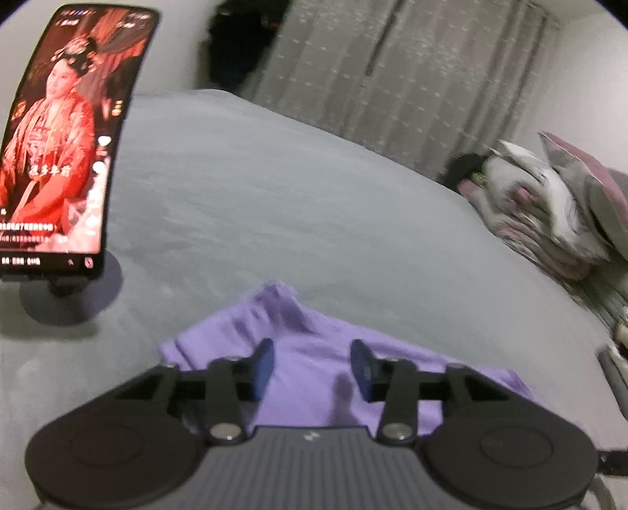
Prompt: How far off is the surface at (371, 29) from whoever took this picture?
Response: 65.1in

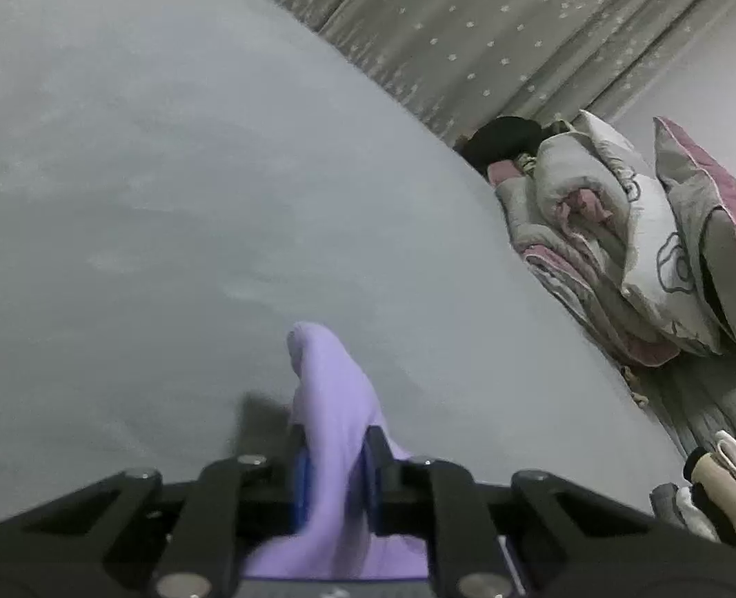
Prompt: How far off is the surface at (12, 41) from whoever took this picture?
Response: 9.4in

